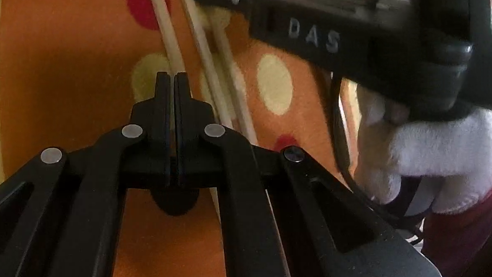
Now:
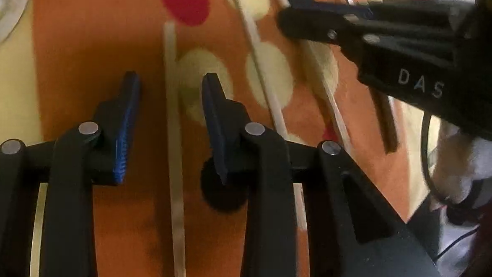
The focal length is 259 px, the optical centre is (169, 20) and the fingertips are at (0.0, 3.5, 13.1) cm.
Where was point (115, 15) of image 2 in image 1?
[79, 14]
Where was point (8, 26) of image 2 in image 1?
out of view
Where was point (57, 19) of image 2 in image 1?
[23, 12]
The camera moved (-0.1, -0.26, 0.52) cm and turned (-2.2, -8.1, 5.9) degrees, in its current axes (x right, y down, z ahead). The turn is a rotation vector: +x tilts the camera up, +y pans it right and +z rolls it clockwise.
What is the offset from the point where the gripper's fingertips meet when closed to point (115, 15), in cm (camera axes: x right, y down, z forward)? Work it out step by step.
In image 1: (79, 14)
Lens distortion: small
Corrected for the turn = (79, 14) rotated by (2.2, 8.1, -5.9) degrees = (118, 12)
Shift in x = 118 - 115 = 3 px, too small to triangulate
Depth by eye ~ 14.1 cm
Right of the camera = (x - centre x) * depth / focal length = (115 - 169) * 14.1 / 259 = -2.9 cm
Down from the camera = (y - centre y) * depth / focal length = (15 - 20) * 14.1 / 259 = -0.3 cm
Offset = (right, down, depth) - fingertips = (-2.9, -0.3, 14.1) - (0.0, 3.5, 13.1) = (-2.9, -3.8, 1.0) cm
Is that point where the fingertips would close? no
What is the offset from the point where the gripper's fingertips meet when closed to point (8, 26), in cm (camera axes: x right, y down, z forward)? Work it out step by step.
In image 1: out of view, so can't triangulate
Depth by eye ~ 12.4 cm
Right of the camera ~ -8.9 cm
Down from the camera ~ 0.4 cm
Offset = (right, down, depth) - fingertips = (-8.9, 0.4, 12.4) - (0.0, 3.5, 13.1) = (-8.9, -3.1, -0.7) cm
Is that point where the fingertips would close? no
